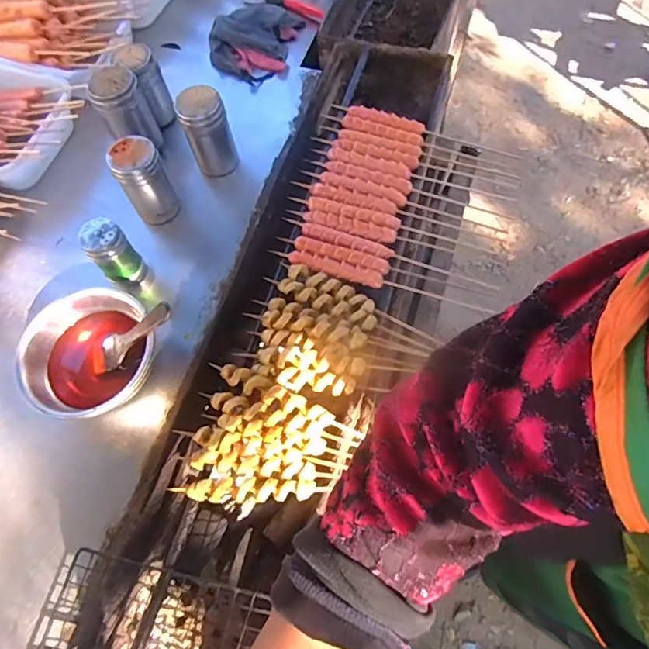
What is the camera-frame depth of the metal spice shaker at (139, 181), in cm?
66.8
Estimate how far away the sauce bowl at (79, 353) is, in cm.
57.8
